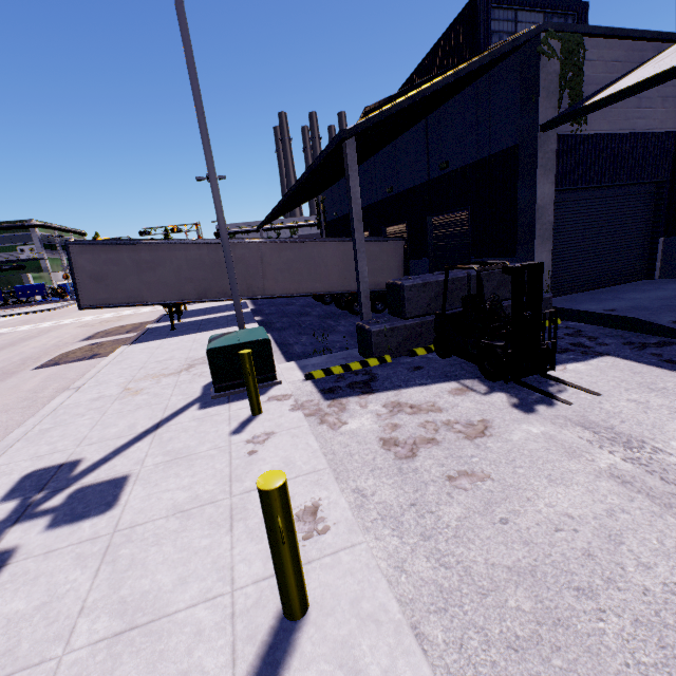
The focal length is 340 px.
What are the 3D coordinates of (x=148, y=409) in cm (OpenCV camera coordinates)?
(-390, 147, 695)

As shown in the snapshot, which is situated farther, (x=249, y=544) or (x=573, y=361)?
(x=573, y=361)

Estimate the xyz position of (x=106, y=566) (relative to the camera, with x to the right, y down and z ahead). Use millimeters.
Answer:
(-2260, 2229, 3295)

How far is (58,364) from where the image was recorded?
41.9 ft

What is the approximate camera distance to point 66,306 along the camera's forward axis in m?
41.3

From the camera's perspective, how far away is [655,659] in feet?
7.35

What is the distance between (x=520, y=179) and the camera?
34.6ft

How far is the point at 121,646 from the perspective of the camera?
2.57 metres

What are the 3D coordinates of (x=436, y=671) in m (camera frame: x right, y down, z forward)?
(0.68, 2.28, 2.32)

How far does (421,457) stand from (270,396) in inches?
134

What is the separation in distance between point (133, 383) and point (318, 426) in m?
5.72

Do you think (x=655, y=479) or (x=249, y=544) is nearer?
(x=249, y=544)

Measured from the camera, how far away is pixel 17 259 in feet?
204

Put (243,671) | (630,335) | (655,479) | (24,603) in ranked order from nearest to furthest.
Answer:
1. (243,671)
2. (24,603)
3. (655,479)
4. (630,335)

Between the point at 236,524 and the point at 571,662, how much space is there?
2999 millimetres

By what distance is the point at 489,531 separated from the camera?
334 cm

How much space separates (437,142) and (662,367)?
11.9m

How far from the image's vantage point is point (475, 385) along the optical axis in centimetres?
659

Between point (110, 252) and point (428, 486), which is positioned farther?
point (110, 252)

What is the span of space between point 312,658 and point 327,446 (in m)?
2.85

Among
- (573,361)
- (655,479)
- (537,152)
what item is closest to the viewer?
(655,479)

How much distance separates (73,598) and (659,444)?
665cm

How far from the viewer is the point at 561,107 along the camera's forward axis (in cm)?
997
